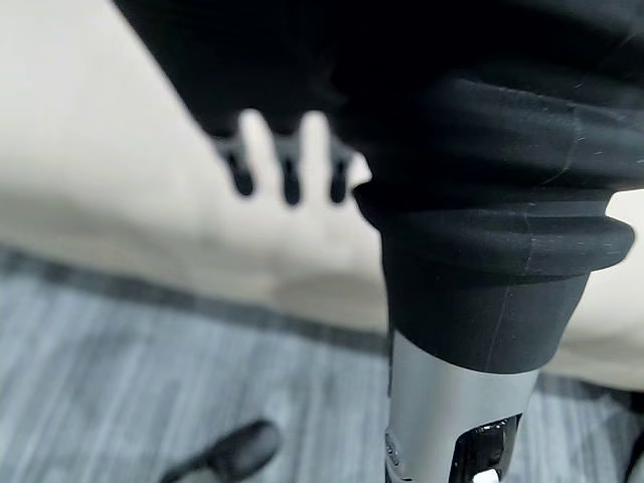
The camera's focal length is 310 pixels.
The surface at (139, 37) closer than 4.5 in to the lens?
yes
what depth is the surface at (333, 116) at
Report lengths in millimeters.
89
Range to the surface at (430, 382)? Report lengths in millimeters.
100
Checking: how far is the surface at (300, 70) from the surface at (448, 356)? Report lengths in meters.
0.088
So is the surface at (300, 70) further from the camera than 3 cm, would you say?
yes
